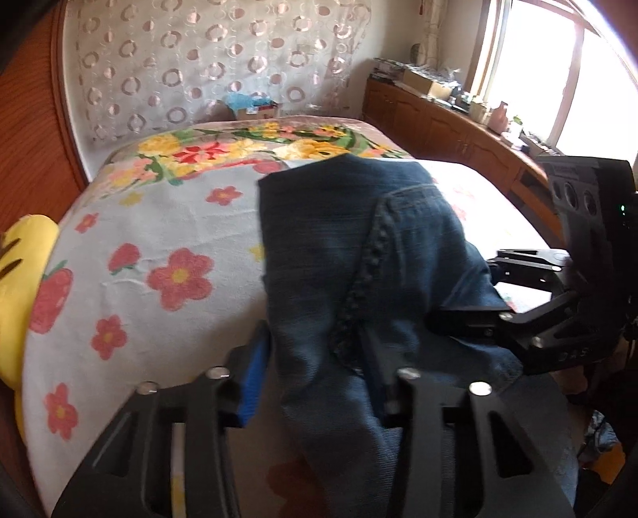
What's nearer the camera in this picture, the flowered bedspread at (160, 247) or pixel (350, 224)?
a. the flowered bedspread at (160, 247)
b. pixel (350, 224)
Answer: b
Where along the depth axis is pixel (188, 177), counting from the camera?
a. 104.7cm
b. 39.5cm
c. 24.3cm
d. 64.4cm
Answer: c
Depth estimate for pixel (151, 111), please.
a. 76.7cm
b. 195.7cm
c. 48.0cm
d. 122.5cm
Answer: d
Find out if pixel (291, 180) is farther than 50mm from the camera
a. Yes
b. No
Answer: a
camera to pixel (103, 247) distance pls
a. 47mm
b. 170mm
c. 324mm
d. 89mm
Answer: b
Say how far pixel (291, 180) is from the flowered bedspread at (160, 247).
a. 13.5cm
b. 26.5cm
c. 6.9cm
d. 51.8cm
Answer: a
